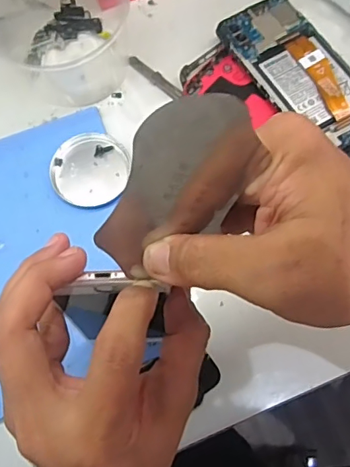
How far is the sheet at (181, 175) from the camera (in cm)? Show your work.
Endpoints: (237, 98), (117, 263)
Physical size ~ 8.5 cm
Size in the image = sqrt((237 - 117)**2 + (263 - 98)**2) = 204 px
Focal length ~ 490 px
Distance = focal length * physical size / size in the image = 490 * 8.5 / 204 = 20.4 cm
